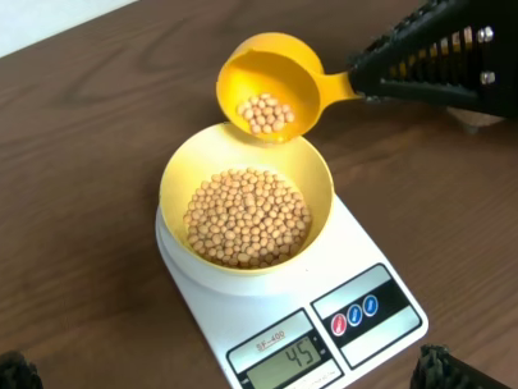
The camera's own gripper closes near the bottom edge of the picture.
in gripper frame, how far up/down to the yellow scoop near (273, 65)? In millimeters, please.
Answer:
Shift 53 mm up.
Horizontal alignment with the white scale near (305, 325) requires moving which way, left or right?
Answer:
Right.
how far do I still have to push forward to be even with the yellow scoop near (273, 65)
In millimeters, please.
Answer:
About 183 mm.
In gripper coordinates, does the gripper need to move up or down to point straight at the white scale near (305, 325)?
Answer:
Move down.
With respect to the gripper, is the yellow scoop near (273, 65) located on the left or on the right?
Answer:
Hmm, right.
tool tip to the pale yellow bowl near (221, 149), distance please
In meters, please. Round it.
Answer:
Approximately 0.25 m.
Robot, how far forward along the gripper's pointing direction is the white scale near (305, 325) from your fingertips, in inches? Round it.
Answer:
I'd say 7 in.
